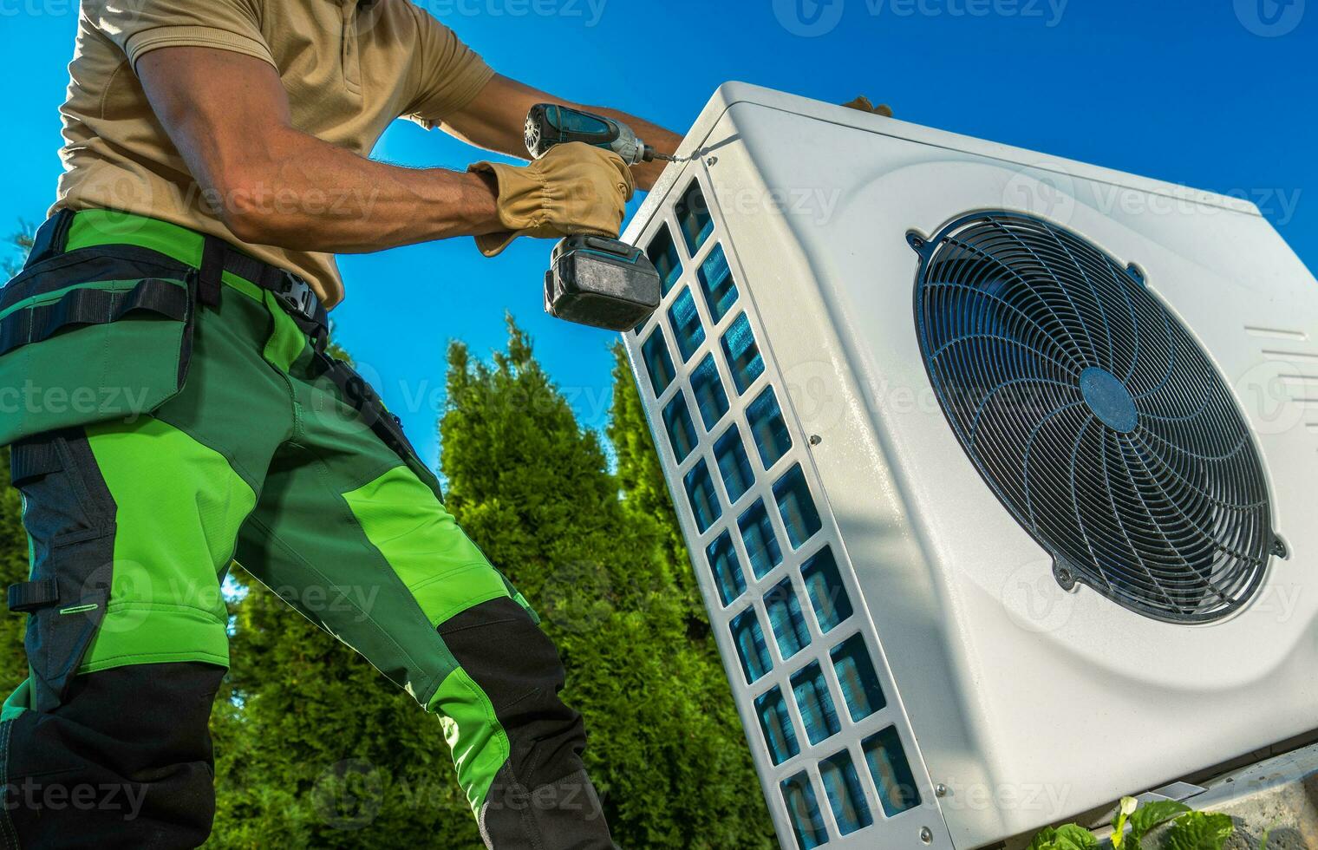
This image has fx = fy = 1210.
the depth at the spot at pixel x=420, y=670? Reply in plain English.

40.2 inches, roughly.

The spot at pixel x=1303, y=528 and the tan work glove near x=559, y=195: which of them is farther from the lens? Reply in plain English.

The spot at pixel x=1303, y=528 is farther.

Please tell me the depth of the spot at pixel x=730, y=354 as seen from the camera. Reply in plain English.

Somewhere near 51.0 inches.

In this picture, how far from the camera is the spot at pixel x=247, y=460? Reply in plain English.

It's roughly 36.7 inches from the lens.

